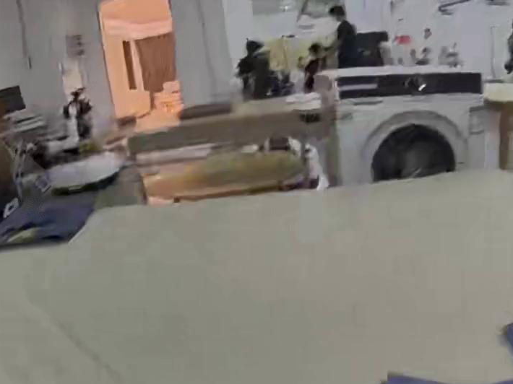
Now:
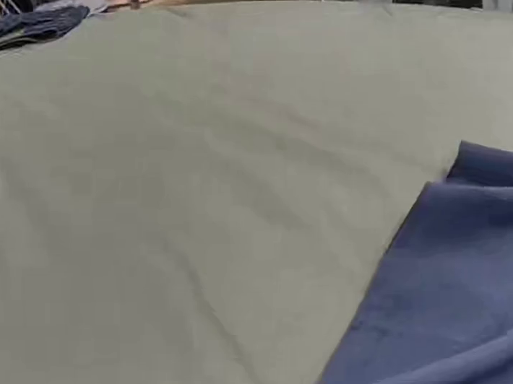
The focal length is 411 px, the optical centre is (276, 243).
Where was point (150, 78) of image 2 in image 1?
[141, 307]
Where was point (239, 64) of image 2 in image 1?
[215, 291]
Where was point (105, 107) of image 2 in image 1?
[104, 340]
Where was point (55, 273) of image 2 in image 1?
out of view
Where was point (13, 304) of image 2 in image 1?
out of view
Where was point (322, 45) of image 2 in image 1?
[288, 261]
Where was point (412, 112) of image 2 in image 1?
[354, 338]
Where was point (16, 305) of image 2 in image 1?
out of view
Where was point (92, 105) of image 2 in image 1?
[93, 335]
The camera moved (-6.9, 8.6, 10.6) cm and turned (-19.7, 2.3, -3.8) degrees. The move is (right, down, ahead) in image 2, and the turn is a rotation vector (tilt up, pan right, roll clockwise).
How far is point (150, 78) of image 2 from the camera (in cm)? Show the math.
Same point in image 1: (141, 307)
Lens distortion: too large to triangulate
Estimated depth ≈ 47.6 cm
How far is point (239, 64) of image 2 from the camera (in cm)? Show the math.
Same point in image 1: (215, 291)
Lens distortion: too large to triangulate
Estimated depth ≈ 50.4 cm
